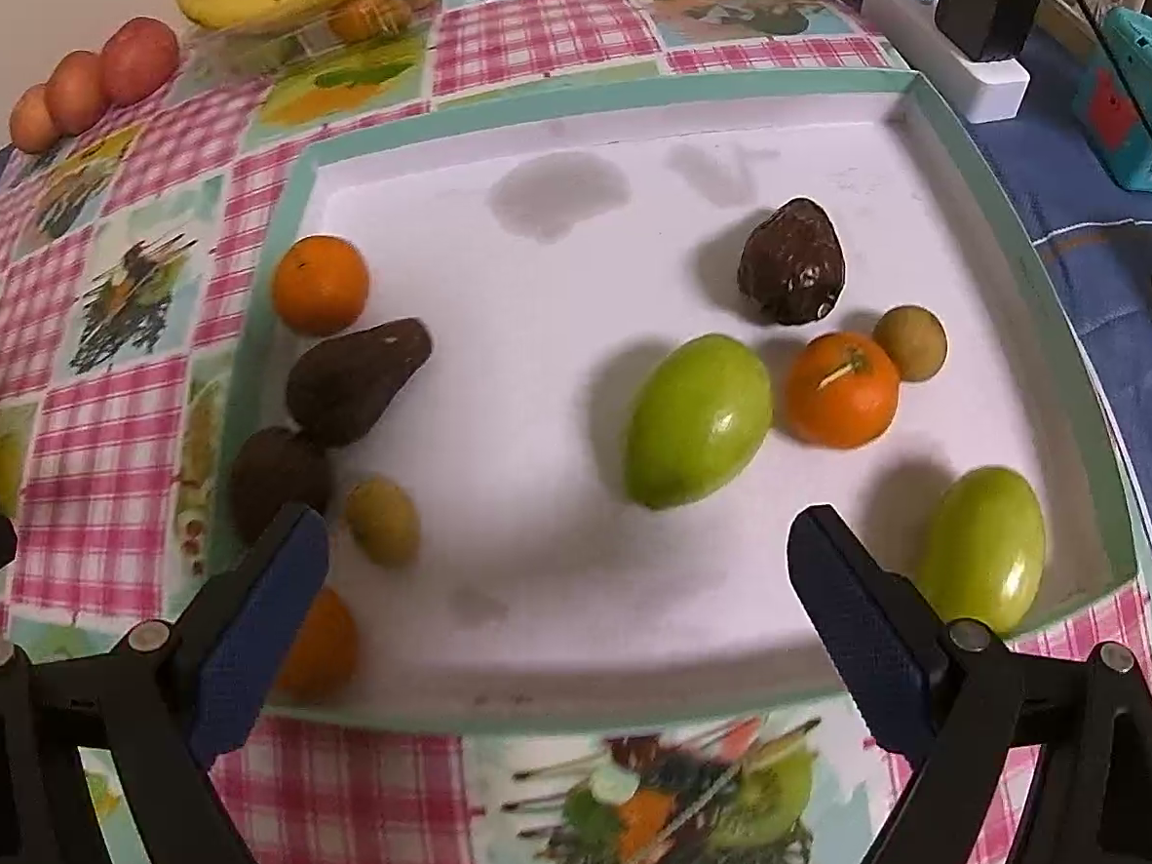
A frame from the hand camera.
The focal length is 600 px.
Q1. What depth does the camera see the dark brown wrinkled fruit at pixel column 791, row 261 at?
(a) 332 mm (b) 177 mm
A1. b

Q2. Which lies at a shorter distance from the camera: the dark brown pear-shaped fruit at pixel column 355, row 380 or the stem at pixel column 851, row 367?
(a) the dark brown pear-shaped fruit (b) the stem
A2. b

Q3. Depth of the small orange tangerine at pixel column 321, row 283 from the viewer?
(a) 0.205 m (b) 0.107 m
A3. a

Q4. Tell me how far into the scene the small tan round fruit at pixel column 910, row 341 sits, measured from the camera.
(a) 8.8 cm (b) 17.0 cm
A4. b

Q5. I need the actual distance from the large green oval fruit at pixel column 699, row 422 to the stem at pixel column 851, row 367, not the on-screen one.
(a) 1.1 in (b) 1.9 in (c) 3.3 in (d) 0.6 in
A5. b

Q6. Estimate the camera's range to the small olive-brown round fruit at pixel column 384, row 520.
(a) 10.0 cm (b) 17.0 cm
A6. b

